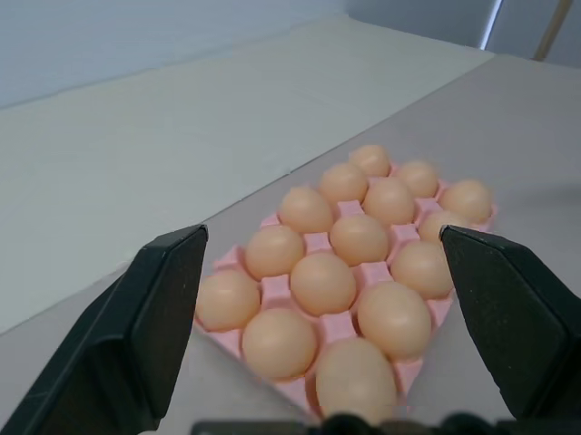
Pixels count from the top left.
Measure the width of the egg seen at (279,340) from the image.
0.040 m
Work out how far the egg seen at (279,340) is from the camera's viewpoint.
0.178 m
